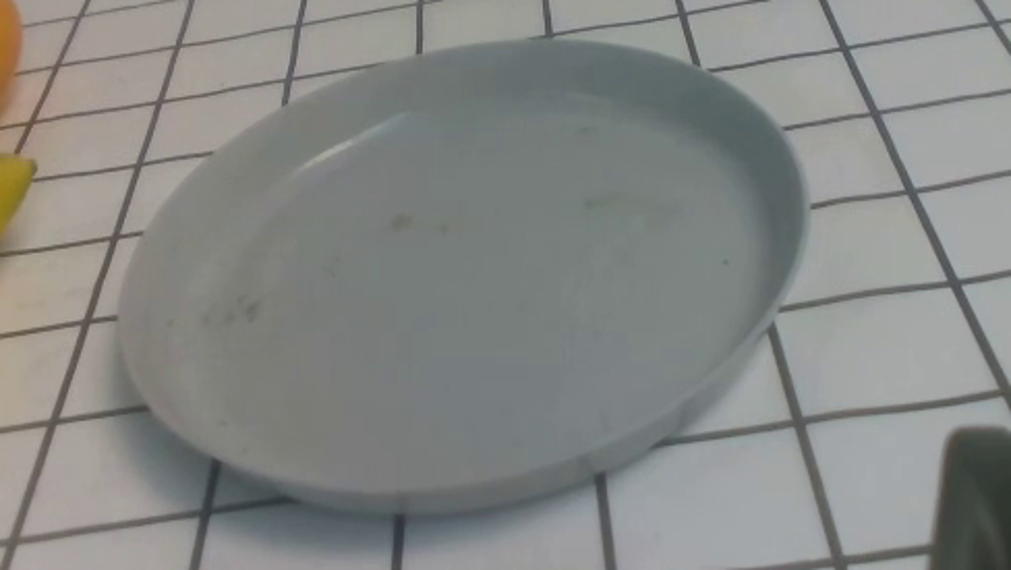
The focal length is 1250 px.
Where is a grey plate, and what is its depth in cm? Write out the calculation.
Location: (460, 255)
Opposite edges: (121, 347), (806, 210)
Span in the image = √((806 − 121)² + (347 − 210)²) = 699 px
Actual span ≈ 18.6 cm
Distance from the camera = focal length × actual span ÷ span in the image = 1250 × 18.6 ÷ 699 = 33.3 cm
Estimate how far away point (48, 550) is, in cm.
30.9
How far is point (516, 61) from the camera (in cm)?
41.9
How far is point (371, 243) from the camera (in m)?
0.376
